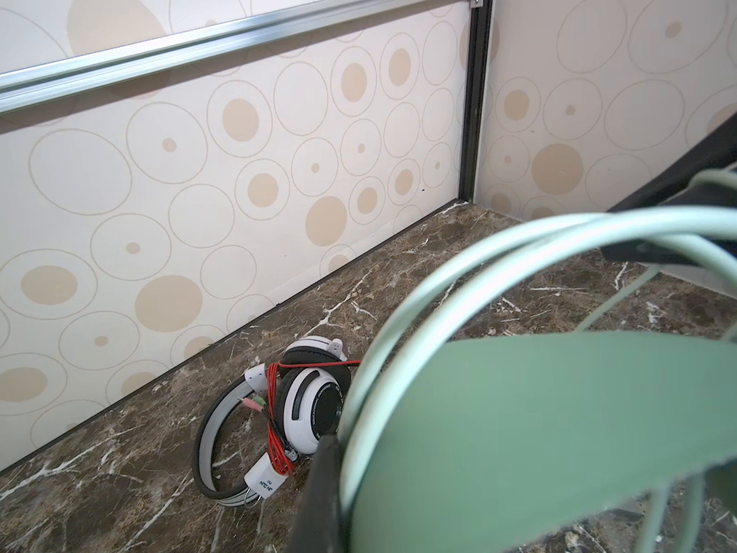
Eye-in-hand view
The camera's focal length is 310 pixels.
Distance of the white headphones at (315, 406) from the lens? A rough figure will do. About 37 centimetres.
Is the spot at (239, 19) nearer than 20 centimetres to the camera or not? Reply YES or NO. NO.
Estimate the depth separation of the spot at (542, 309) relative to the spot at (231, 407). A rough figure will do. About 9 centimetres.
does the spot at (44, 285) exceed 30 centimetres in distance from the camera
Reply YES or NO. YES.
